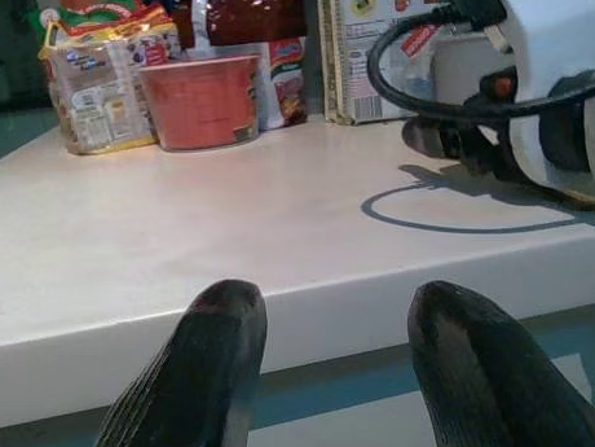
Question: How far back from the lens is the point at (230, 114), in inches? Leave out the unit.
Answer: 21

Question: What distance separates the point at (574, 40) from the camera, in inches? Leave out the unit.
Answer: 10

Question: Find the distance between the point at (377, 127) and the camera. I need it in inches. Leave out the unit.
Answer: 22

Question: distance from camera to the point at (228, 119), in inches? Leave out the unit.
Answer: 21

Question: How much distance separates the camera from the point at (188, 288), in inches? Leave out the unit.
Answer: 9

